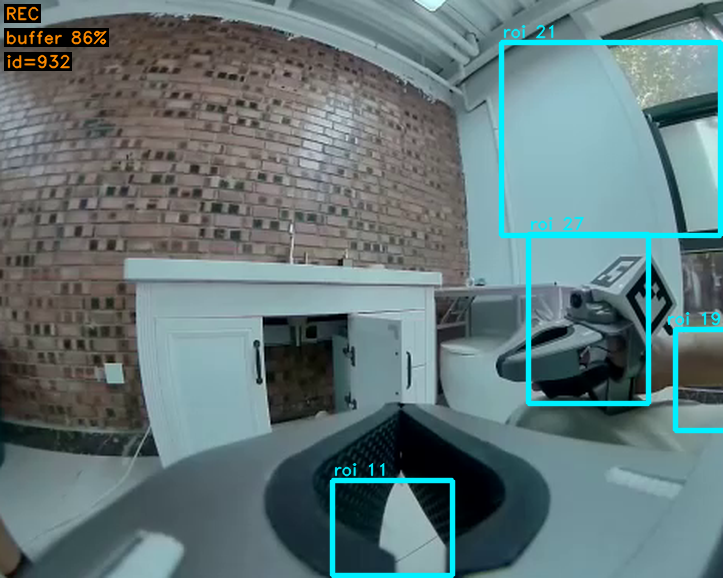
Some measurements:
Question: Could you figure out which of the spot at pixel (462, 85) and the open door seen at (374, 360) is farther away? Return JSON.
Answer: {"answer": "spot at pixel (462, 85)"}

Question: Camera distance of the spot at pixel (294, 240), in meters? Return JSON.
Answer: {"answer_m": 1.14}

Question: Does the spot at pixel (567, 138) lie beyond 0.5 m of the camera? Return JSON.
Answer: {"answer": true}

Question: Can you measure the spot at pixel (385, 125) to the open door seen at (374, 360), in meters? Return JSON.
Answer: {"answer_m": 1.56}

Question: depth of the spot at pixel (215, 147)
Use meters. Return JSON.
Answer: {"answer_m": 0.96}

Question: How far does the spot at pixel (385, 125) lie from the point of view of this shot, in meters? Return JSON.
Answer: {"answer_m": 1.42}

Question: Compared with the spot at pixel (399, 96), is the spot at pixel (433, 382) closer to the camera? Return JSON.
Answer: {"answer": true}

